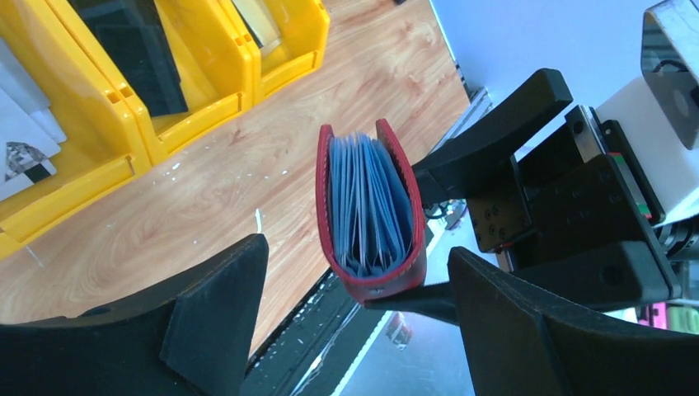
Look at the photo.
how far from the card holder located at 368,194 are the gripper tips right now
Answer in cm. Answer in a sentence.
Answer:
The gap between the jaw tips and the card holder located at 368,194 is about 2.7 cm.
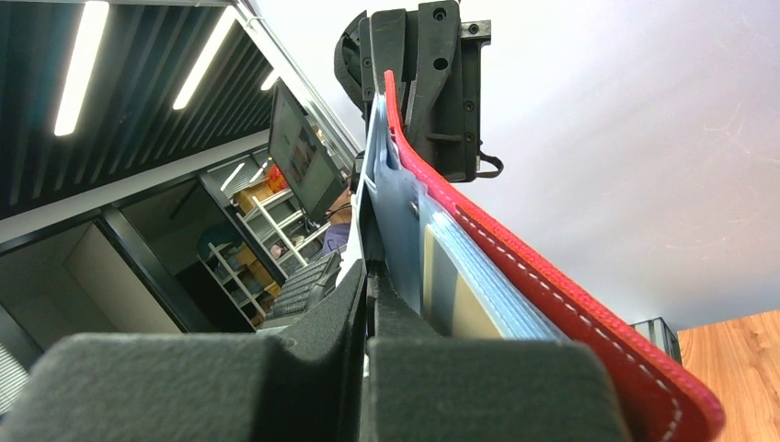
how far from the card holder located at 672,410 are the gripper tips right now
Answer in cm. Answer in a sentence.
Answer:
The gap between the jaw tips and the card holder located at 672,410 is about 10.4 cm.
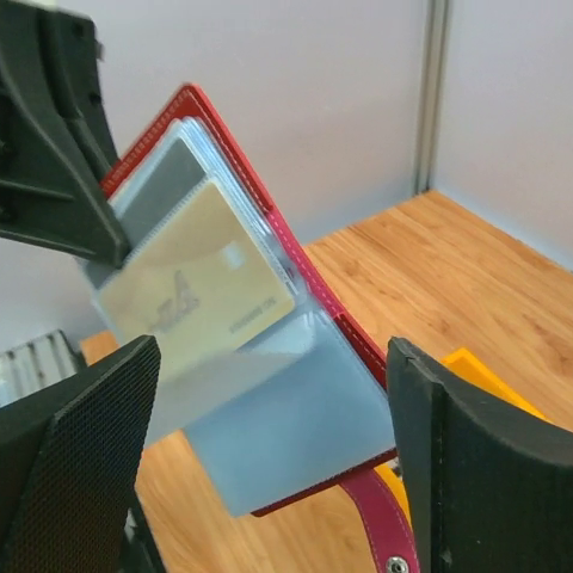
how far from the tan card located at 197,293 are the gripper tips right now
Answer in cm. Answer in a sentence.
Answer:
The gap between the jaw tips and the tan card located at 197,293 is about 5.7 cm.
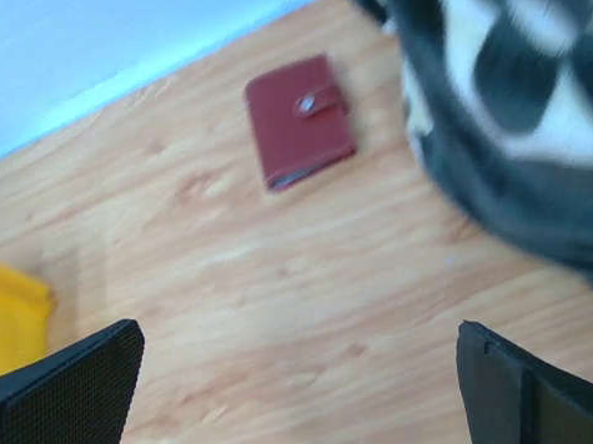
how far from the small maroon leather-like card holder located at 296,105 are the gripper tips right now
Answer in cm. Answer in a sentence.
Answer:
The gap between the jaw tips and the small maroon leather-like card holder located at 296,105 is about 31.3 cm.
